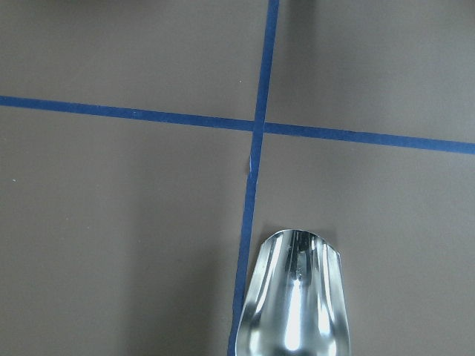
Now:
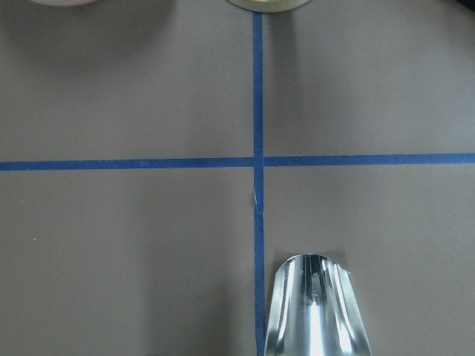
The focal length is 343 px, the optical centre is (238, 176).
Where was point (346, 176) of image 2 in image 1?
[350, 153]
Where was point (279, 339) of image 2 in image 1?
[256, 312]
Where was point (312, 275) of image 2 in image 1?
[299, 253]
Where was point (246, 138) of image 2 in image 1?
[249, 99]
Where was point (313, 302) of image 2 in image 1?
[296, 280]
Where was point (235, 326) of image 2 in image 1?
[213, 294]
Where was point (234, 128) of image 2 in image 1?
[237, 87]
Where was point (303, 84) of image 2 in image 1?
[317, 48]
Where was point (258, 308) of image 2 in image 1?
[239, 278]
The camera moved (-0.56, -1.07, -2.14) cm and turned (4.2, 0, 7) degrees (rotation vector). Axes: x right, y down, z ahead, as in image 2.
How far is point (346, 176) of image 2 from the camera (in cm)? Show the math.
Match in image 1: (350, 153)
Lens distortion: small
With the camera's turn undone = (350, 153) rotated by (-4.2, 0, -7) degrees = (347, 165)
Shift in y = 165 - 176 = -11 px
Pixels from centre = 165 - 176 = -11 px
Depth = (focal length * move down - pixels from centre * move ahead) / shift = (343 * (-1.07) - (-11) * (-2.14)) / (-11) = (-367.01 - 23.54) / (-11) = -390.55 / (-11) = 35.5 cm
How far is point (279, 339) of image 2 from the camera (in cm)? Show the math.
Match in image 1: (256, 312)
Lens distortion: small
With the camera's turn undone = (256, 312) rotated by (-4.2, 0, -7) degrees = (275, 339)
Shift in x = 275 - 279 = -4 px, too small to triangulate
Depth by eye ~ 32.1 cm
